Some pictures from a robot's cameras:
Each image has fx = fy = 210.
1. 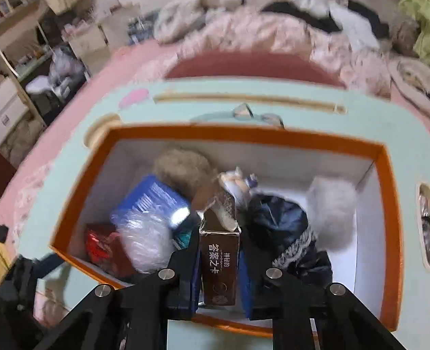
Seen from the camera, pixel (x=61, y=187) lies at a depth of 0.242 metres.
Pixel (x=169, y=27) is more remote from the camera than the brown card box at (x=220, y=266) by 0.816 metres.
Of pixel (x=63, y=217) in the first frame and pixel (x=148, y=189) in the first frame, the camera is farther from pixel (x=148, y=189) in the first frame.
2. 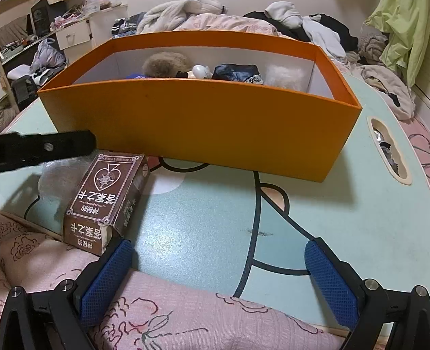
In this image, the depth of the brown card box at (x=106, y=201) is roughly 0.107 metres.
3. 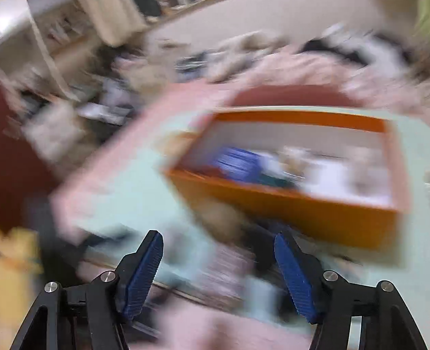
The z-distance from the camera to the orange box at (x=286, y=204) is 0.150 metres.
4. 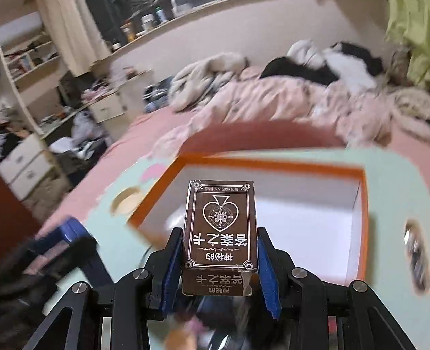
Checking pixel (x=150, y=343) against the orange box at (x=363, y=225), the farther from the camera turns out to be pixel (x=150, y=343).
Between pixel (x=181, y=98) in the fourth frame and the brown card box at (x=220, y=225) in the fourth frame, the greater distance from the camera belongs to pixel (x=181, y=98) in the fourth frame.
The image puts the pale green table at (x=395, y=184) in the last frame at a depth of 0.208 metres.
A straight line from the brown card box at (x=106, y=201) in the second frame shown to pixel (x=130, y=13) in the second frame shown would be 1.699 metres long.
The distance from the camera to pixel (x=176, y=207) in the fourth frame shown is 0.288 metres.
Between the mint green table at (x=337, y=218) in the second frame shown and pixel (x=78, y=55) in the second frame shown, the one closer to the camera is the mint green table at (x=337, y=218) in the second frame shown.
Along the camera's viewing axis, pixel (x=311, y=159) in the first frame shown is 0.144 metres out.
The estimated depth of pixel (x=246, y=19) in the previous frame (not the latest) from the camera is 1.101 metres.
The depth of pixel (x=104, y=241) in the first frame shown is 0.137 metres.
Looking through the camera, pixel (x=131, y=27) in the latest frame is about 1.312 metres away.
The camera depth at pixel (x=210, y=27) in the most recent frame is 1.108 metres.
